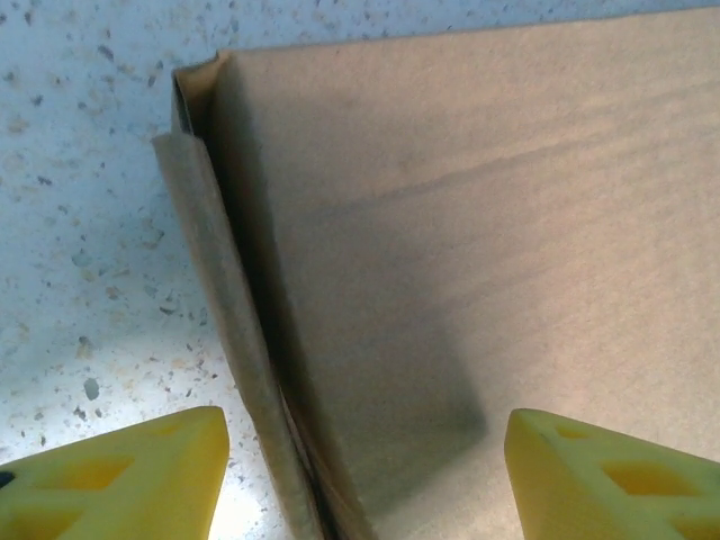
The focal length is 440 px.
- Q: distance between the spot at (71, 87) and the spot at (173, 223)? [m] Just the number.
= 0.040
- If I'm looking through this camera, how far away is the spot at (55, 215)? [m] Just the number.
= 0.107
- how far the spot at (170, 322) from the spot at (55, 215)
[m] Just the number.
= 0.039
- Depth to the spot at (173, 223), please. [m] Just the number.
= 0.119
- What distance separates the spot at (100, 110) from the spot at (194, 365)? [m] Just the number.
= 0.071
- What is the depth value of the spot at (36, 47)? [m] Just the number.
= 0.104
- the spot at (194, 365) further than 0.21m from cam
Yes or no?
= No
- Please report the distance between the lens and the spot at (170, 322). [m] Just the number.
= 0.120
